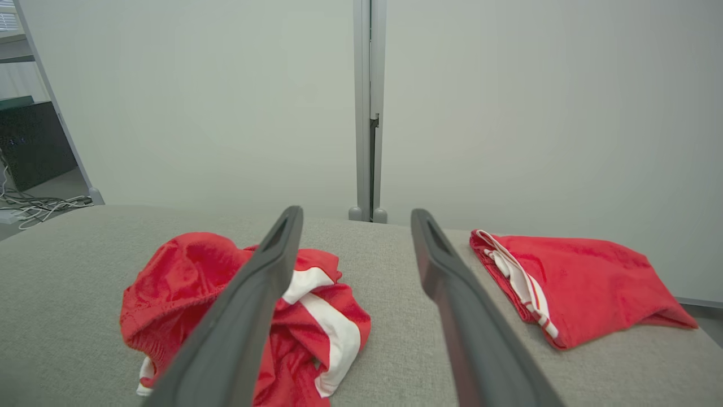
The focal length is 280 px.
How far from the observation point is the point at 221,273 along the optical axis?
0.215 meters

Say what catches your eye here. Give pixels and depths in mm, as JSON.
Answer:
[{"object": "red garment", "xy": [186, 288], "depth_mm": 195}, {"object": "folded garment", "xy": [570, 282], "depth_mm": 307}]

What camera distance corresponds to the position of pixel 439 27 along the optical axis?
22.08 inches

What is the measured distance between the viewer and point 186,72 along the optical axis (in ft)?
2.327

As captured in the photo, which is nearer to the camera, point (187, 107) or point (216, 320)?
point (216, 320)

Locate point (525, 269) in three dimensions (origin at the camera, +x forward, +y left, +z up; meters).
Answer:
(0.326, -0.198, -0.084)

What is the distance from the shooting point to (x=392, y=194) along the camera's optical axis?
74.7cm

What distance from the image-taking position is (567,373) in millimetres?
235

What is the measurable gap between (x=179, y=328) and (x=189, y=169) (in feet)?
2.555

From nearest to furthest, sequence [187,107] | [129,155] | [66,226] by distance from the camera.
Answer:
[66,226] < [187,107] < [129,155]

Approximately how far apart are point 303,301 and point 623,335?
1.065 feet

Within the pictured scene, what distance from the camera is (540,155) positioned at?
0.623 metres

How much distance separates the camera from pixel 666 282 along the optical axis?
26.36 inches

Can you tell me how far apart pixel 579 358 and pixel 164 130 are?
3.331 feet

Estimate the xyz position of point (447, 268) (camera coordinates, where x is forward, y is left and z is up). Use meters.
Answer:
(0.079, -0.025, -0.020)

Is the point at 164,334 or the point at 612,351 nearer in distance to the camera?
the point at 164,334

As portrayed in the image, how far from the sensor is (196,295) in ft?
0.645

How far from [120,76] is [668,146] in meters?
1.364
